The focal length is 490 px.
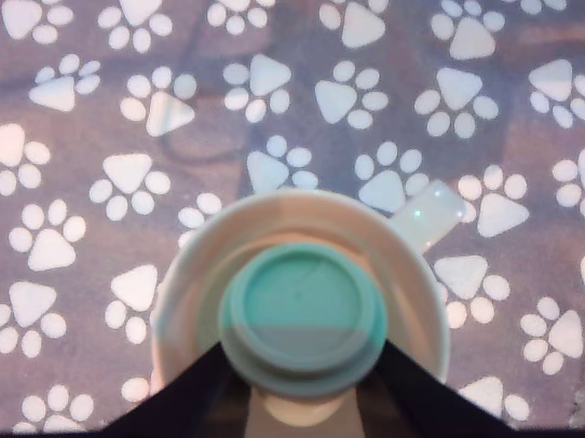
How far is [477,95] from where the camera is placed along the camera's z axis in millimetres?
219

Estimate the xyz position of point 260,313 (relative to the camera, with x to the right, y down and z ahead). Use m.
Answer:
(-0.007, 0.020, 0.102)

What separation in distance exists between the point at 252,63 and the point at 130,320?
12.6 cm

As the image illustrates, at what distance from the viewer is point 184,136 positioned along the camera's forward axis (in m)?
0.218

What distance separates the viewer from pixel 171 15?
0.743ft

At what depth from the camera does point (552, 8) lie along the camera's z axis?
8.86 inches

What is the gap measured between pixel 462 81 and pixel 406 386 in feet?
0.541

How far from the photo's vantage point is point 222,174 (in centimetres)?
21.6

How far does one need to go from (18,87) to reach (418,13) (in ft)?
0.597

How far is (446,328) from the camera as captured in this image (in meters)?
0.135

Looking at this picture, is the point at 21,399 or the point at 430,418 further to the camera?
the point at 21,399

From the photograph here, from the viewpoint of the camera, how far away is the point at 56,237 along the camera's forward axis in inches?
8.36

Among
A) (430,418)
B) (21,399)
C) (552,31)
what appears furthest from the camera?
(552,31)

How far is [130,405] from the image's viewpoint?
8.01 inches

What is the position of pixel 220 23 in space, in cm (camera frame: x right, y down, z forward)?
(-3.3, -9.0, 22.6)

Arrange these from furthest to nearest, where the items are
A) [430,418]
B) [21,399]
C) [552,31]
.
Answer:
[552,31], [21,399], [430,418]

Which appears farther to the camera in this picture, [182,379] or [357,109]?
[357,109]

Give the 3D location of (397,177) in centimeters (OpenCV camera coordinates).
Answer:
(4.6, -1.8, 21.5)

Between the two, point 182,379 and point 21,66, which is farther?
point 21,66

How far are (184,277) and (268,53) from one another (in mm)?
129

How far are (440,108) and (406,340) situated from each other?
4.66 inches

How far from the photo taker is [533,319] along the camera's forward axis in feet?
0.683

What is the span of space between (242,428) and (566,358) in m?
0.156
